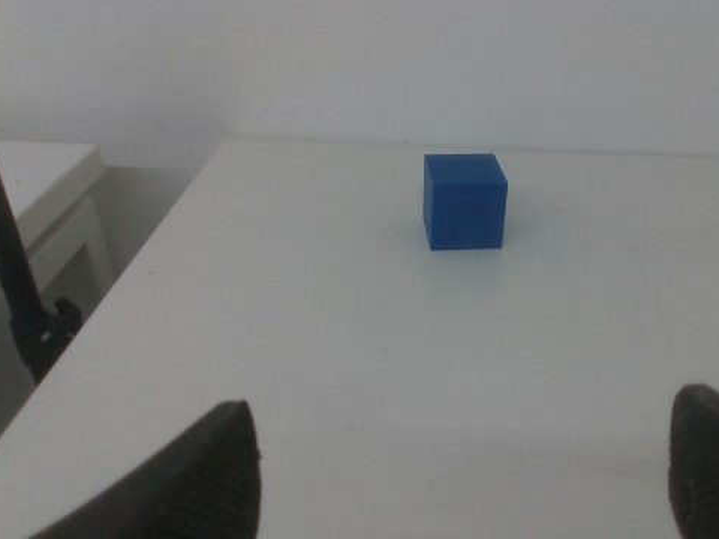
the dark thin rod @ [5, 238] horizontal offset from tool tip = left by 28.5 centimetres
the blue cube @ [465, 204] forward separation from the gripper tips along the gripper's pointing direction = 33.8 centimetres
